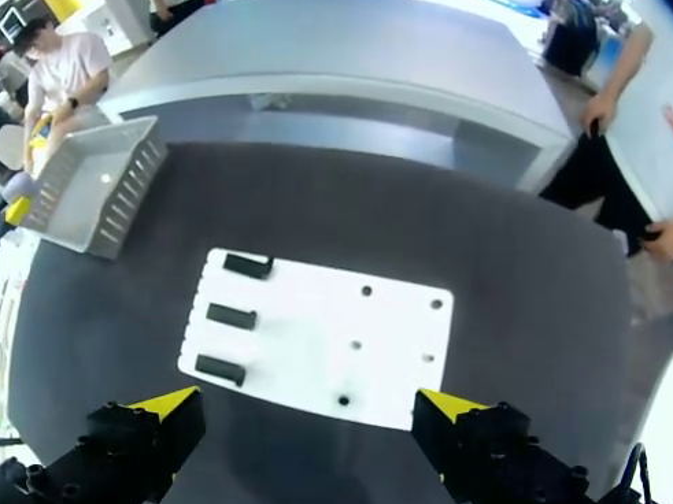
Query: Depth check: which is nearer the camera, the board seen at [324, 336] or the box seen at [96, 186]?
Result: The board is the nearer one.
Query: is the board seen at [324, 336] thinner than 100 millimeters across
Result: No
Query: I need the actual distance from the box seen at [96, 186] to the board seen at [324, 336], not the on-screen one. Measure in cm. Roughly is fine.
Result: Roughly 53 centimeters.
